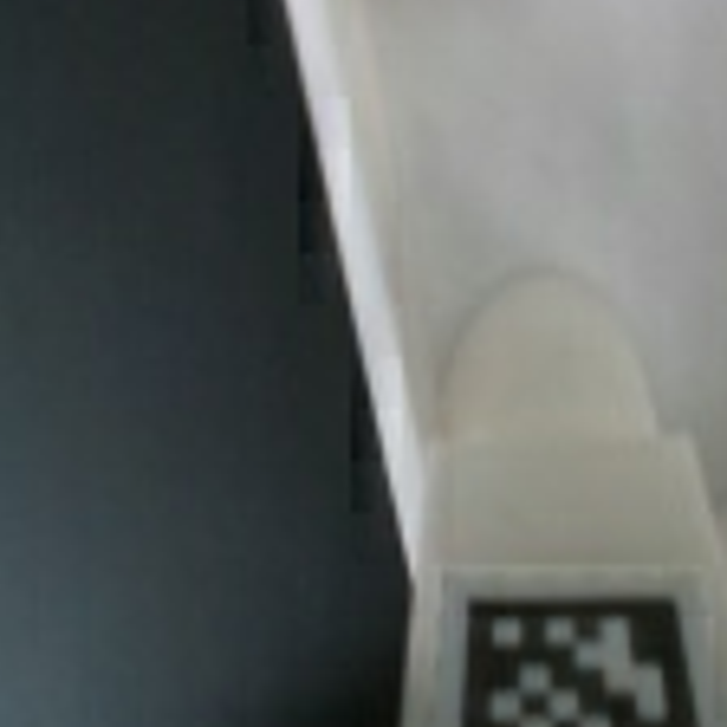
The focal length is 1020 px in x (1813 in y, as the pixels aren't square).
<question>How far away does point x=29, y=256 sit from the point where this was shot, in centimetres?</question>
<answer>15.5 cm</answer>
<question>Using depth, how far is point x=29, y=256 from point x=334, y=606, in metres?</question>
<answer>0.052 m</answer>
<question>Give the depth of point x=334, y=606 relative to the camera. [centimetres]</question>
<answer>16.2 cm</answer>
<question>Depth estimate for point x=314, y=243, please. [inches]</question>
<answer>5.9 in</answer>
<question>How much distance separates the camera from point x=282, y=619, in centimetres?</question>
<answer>16.3 cm</answer>
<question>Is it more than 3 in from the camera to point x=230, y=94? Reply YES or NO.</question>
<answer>YES</answer>
